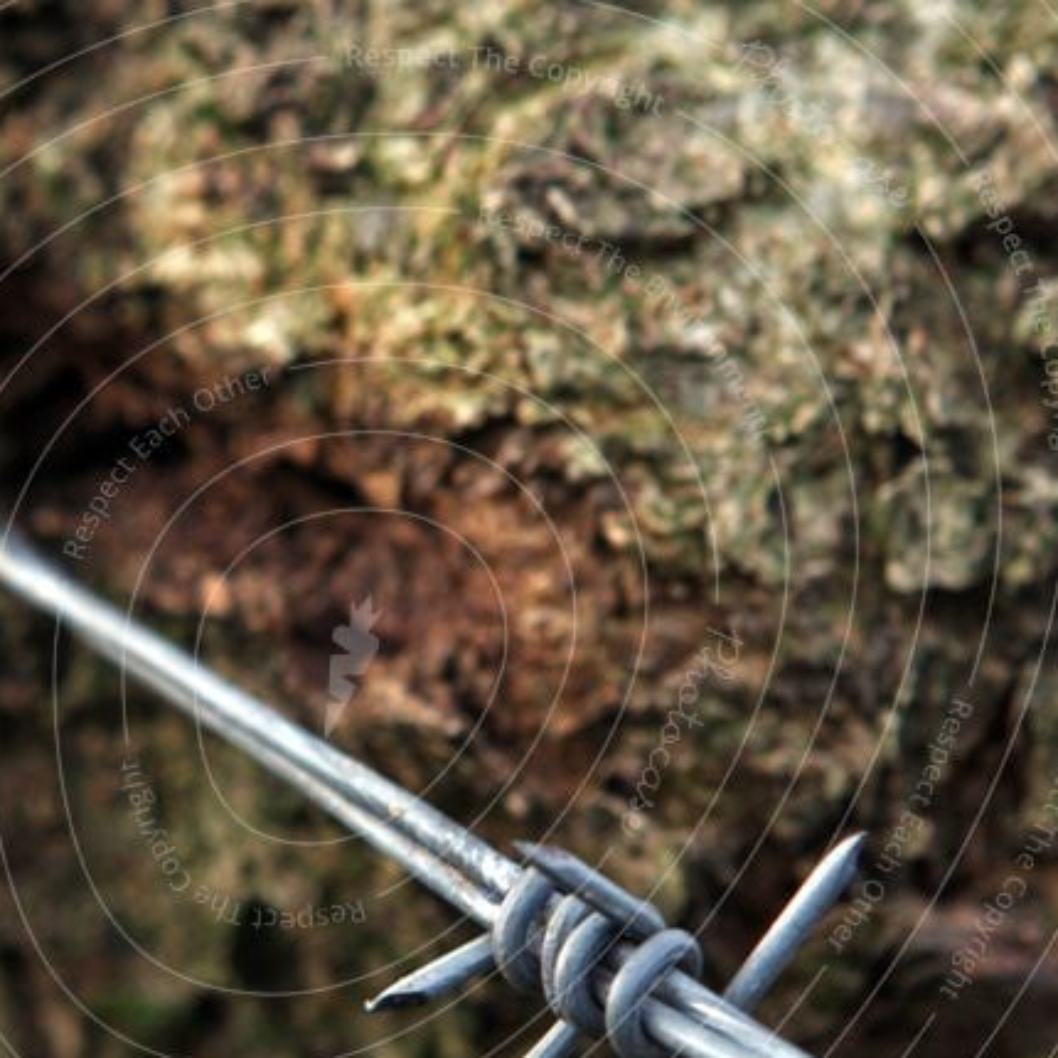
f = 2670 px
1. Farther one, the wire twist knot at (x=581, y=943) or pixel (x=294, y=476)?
Ranking the wire twist knot at (x=581, y=943) and pixel (x=294, y=476) by depth, the farther comes out as pixel (x=294, y=476).
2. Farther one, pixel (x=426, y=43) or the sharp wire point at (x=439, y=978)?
Ranking pixel (x=426, y=43) and the sharp wire point at (x=439, y=978) by depth, the farther comes out as pixel (x=426, y=43).
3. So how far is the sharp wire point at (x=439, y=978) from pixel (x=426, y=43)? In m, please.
Measured in 3D, the distance from the sharp wire point at (x=439, y=978) to pixel (x=426, y=43) is 0.07m.
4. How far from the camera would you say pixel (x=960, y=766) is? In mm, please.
In this image, the depth of pixel (x=960, y=766) is roughly 177mm.
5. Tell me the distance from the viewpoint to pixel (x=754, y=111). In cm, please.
Pixel (x=754, y=111) has a depth from the camera of 17cm.
